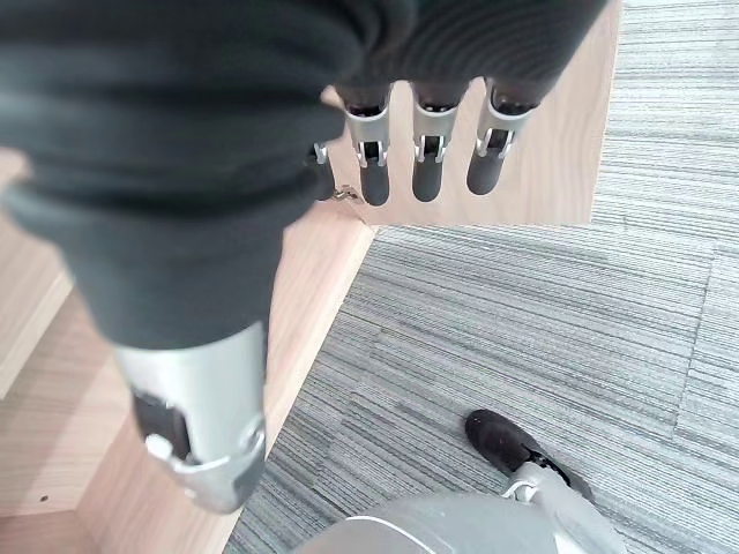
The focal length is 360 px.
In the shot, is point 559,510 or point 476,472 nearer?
point 559,510

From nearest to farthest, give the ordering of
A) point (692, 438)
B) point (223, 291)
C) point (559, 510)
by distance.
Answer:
point (223, 291) < point (559, 510) < point (692, 438)

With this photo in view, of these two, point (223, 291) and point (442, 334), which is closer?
point (223, 291)

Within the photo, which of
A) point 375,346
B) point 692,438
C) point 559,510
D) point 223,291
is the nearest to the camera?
point 223,291

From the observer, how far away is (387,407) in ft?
1.920

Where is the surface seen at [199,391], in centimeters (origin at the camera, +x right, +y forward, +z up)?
(-3.0, 7.1, -1.9)

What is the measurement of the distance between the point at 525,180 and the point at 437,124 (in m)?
0.464

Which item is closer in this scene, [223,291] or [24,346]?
[223,291]

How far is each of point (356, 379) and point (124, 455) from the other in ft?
1.510

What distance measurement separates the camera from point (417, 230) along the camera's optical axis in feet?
2.076

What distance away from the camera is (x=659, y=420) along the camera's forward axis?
17.78 inches

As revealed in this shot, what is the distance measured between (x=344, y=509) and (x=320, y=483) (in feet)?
0.181

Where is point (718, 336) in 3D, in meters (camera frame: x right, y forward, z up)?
(0.453, 0.447, -0.050)

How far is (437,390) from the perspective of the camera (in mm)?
563

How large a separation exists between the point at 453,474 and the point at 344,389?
207mm

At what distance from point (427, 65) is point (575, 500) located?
1.216ft

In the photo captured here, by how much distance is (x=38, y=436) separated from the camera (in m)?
0.520

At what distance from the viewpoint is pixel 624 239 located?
0.500 metres

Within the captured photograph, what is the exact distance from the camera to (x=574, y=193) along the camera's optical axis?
1.693ft

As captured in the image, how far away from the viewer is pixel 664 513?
0.428 meters

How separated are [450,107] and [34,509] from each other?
74.9 cm

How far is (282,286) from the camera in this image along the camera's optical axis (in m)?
0.647

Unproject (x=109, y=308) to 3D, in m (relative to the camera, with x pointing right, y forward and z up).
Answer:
(-0.041, 0.062, -0.002)
